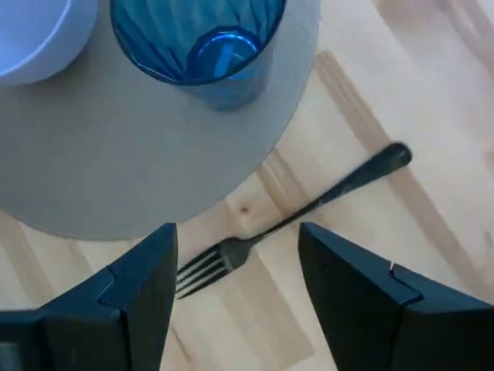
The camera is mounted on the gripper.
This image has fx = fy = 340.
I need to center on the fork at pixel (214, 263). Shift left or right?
left
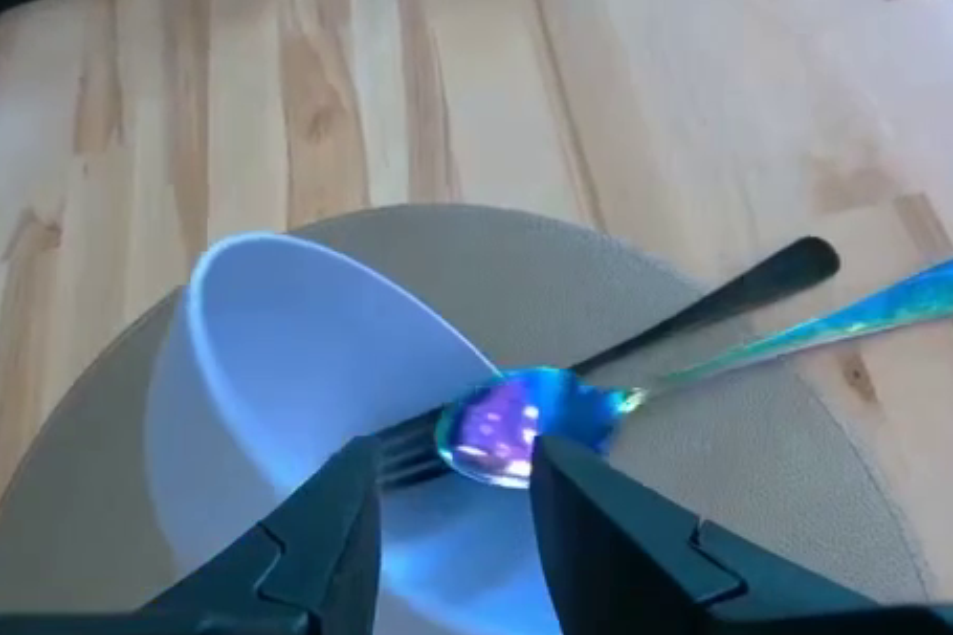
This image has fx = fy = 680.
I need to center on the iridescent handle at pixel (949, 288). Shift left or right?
right
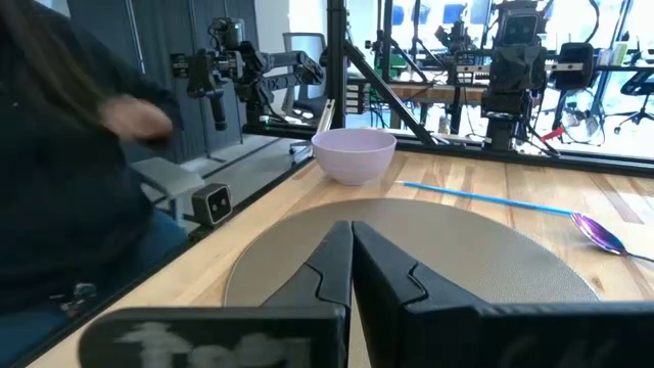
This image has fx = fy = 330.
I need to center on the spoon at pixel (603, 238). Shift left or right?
right
